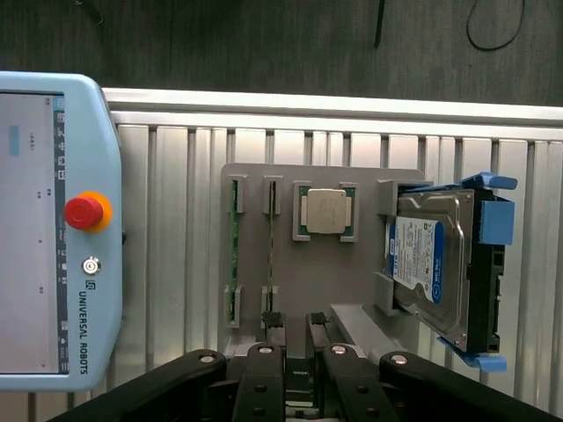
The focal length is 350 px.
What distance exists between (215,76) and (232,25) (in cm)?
19.2

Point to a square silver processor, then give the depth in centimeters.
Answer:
(325, 211), 33.9 centimeters

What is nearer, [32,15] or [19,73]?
[19,73]

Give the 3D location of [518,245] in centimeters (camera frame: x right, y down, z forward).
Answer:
(25.6, 3.3, 36.9)

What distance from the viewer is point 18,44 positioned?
1159 mm

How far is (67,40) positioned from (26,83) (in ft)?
3.635

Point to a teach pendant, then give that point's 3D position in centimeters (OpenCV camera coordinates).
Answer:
(52, 229), at (-21.0, 1.3, 31.5)

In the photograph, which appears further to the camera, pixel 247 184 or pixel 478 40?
pixel 478 40

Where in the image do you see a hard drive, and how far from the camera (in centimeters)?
[430, 264], 25.4 centimeters

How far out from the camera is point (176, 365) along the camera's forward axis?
0.095m

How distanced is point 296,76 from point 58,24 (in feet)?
2.717

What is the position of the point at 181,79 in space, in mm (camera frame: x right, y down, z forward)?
(-341, -466, 1185)

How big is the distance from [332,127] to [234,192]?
0.407 feet

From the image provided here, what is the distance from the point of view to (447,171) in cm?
36.5

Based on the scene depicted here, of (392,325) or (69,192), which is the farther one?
(392,325)

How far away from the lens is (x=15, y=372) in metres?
0.324

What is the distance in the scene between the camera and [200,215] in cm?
35.6

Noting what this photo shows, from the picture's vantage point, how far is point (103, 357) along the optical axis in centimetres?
32.2

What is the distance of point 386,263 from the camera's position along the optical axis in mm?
346

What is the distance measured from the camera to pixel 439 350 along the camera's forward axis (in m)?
0.370
